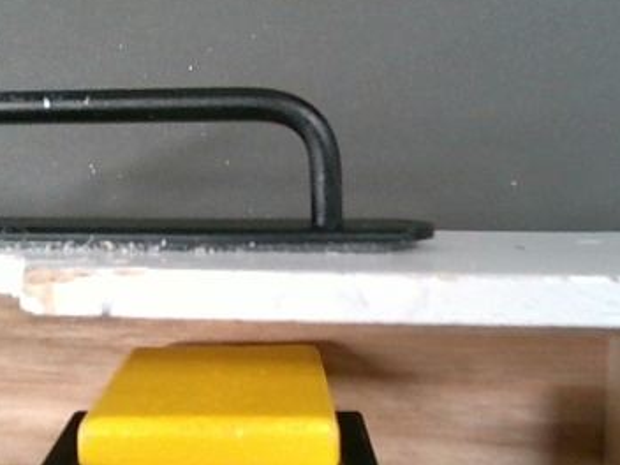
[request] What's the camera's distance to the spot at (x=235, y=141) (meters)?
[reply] 0.296 m.
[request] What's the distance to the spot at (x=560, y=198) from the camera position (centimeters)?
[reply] It's 30.2 cm away.
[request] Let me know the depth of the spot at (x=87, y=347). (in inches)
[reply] Maybe 7.1 in.
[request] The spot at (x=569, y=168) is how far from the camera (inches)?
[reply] I'd estimate 11.8 in.
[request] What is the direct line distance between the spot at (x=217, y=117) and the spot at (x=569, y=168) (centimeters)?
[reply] That's roughly 20.0 cm.
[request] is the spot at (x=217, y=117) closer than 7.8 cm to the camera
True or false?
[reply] False.
